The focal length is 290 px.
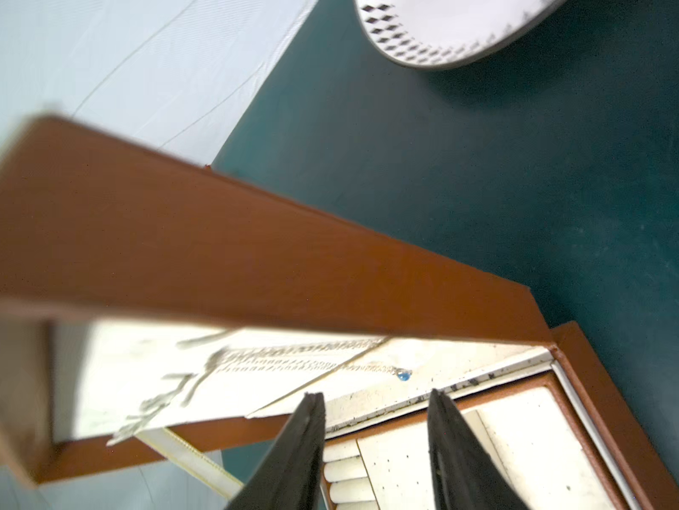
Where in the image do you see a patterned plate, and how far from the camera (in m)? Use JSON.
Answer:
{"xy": [447, 35], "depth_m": 0.209}

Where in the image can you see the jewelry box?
(174, 247)

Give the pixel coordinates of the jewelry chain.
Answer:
(307, 349)

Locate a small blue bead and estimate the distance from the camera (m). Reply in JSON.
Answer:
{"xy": [402, 374], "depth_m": 0.183}

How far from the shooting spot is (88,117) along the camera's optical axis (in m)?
0.463

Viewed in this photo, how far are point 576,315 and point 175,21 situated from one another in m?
0.499

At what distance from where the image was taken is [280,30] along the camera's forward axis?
1.303 feet

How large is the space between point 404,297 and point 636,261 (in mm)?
161

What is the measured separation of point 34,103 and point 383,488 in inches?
23.52

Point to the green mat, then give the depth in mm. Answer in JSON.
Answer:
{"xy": [570, 198], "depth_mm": 162}

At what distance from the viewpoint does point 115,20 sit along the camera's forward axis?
353mm

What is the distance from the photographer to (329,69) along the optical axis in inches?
13.04

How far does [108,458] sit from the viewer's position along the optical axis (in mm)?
196

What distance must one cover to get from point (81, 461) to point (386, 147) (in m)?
0.299

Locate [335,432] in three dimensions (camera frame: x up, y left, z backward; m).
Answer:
(-0.136, 0.002, -0.240)

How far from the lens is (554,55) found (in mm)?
167

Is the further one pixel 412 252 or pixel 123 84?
pixel 123 84

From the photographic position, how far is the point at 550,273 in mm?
171

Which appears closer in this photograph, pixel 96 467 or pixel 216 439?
pixel 96 467

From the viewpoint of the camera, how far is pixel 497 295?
0.110 meters

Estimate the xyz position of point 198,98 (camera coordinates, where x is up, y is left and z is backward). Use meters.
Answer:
(0.230, 0.219, -0.471)

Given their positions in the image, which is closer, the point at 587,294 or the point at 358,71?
the point at 587,294
